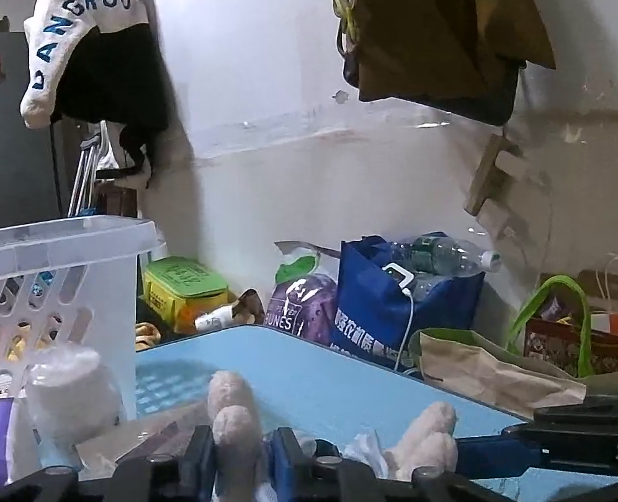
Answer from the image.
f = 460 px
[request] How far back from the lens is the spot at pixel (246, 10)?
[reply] Roughly 1091 millimeters from the viewpoint.
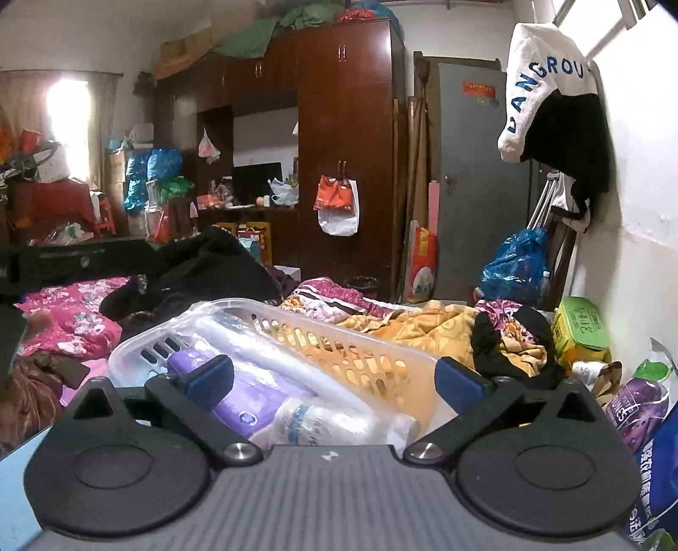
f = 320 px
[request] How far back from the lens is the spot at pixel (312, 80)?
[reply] Roughly 2187 millimeters from the viewpoint.
